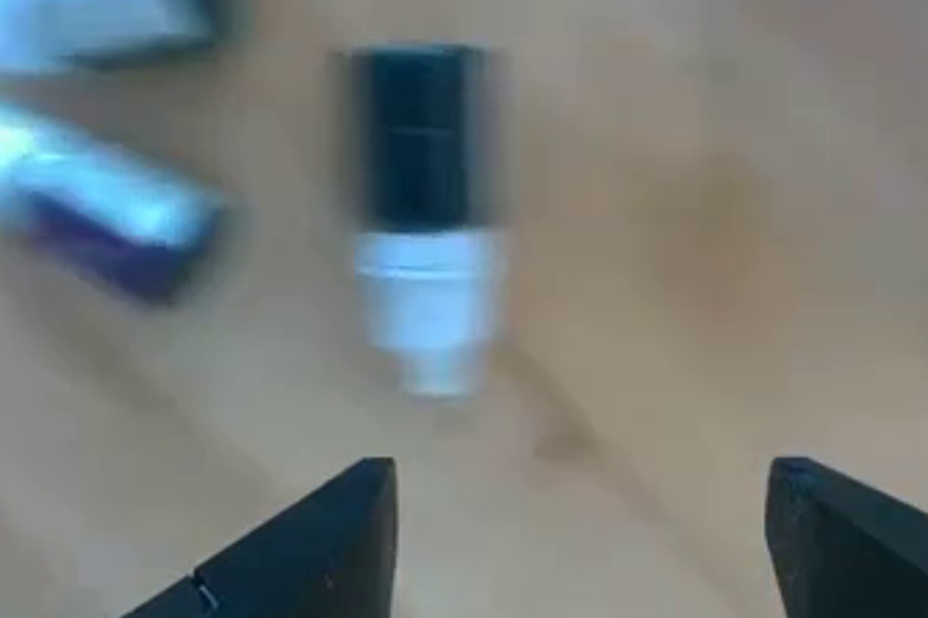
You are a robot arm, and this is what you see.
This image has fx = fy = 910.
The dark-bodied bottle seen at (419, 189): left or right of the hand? Left.
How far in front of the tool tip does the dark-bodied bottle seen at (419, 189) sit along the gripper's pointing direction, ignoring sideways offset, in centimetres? 2.3 cm.
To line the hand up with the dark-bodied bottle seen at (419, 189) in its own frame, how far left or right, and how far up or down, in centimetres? 2.3 cm to the left / 3.4 cm up.
